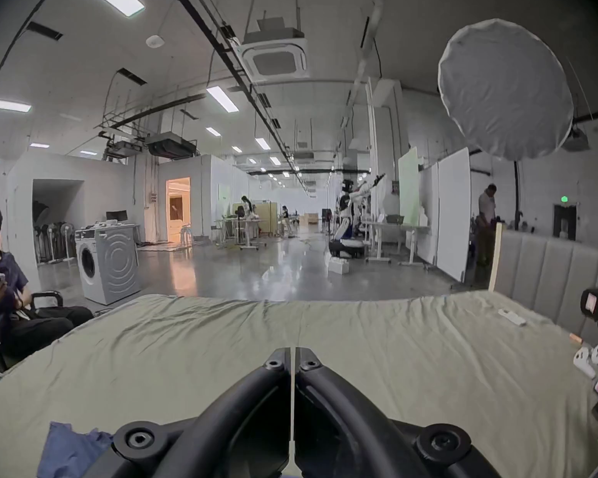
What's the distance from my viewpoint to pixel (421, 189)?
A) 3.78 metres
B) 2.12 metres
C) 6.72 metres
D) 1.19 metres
A) 3.78 metres
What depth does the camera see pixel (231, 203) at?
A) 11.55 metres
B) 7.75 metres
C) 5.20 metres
B) 7.75 metres
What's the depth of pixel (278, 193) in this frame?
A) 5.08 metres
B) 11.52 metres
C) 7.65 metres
C) 7.65 metres
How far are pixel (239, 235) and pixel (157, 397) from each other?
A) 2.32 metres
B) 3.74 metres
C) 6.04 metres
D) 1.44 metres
C) 6.04 metres
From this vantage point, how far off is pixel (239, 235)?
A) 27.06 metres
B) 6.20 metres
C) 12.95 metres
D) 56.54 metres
B) 6.20 metres
